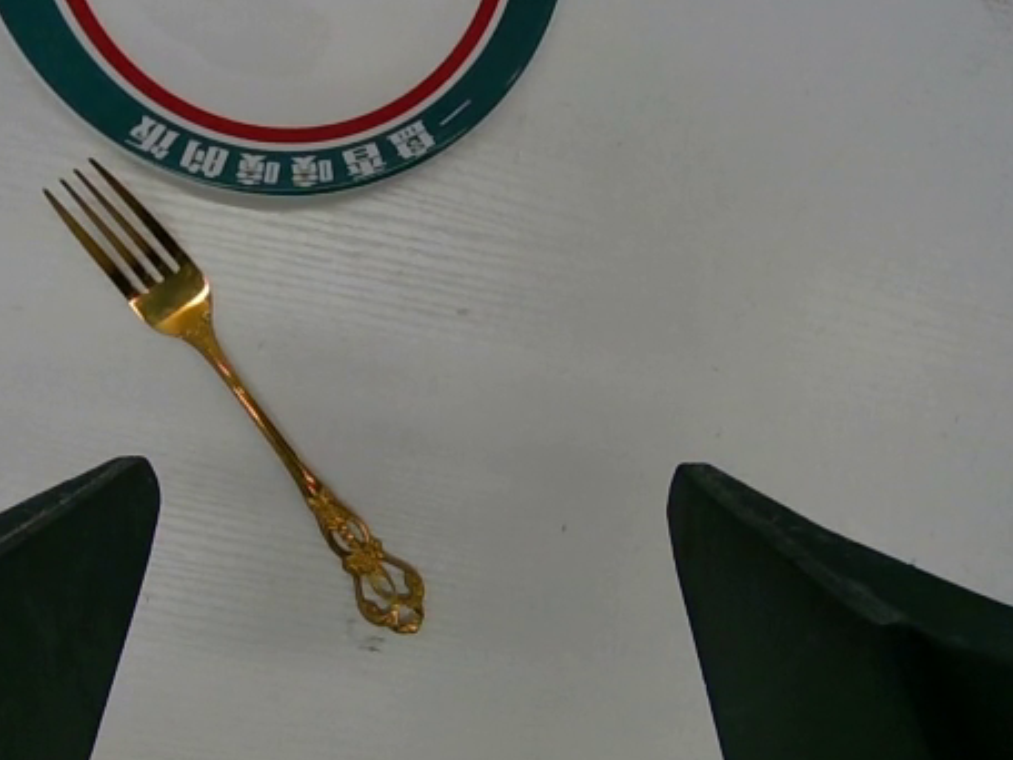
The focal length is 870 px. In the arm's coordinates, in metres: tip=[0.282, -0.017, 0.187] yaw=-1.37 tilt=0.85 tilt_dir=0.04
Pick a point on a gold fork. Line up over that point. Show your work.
Gold fork: at (154, 274)
Going straight down, the gripper lands at: (348, 403)
Gap right in the image: about -0.069 m
Gap up in the image: about 0.047 m
Image right, in the arm's axes = (cos(yaw), sin(yaw)) = (cos(-1.37), sin(-1.37)) = (0.199, -0.980)
Image up, in the arm's axes = (-sin(yaw), cos(yaw)) = (0.980, 0.199)
Move = gap right * image right + gap up * image up = -0.069 * (0.199, -0.980) + 0.047 * (0.980, 0.199) = (0.032, 0.077) m
Target = tip + move = (0.282, -0.017) + (0.032, 0.077) = (0.314, 0.060) m
Distance to move = sqrt(0.032^2 + 0.077^2) = 0.083 m
Lined up already (within 0.02 m)? 0.083 >= 0.02, so no
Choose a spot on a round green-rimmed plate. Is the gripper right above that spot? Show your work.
Round green-rimmed plate: at (278, 10)
Going straight down, the gripper lands at: (348, 403)
Gap right in the image: about -0.024 m
Gap up in the image: about 0.141 m
Image right, in the arm's axes = (cos(yaw), sin(yaw)) = (cos(-1.37), sin(-1.37)) = (0.199, -0.980)
Image up, in the arm's axes = (-sin(yaw), cos(yaw)) = (0.980, 0.199)
Move = gap right * image right + gap up * image up = -0.024 * (0.199, -0.980) + 0.141 * (0.980, 0.199) = (0.133, 0.052) m
Target = tip + move = (0.282, -0.017) + (0.133, 0.052) = (0.415, 0.035) m
Distance to move = sqrt(0.133^2 + 0.052^2) = 0.143 m
Lined up (within 0.02 m)? 0.143 >= 0.02, so no
